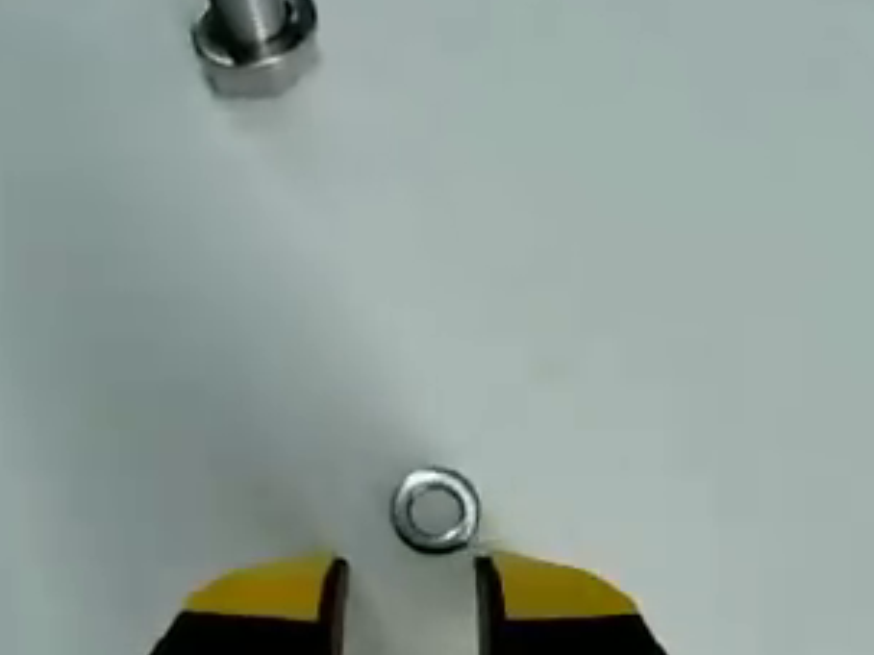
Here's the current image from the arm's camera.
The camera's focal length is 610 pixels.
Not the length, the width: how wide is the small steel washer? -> Somewhere near 0.020 metres.
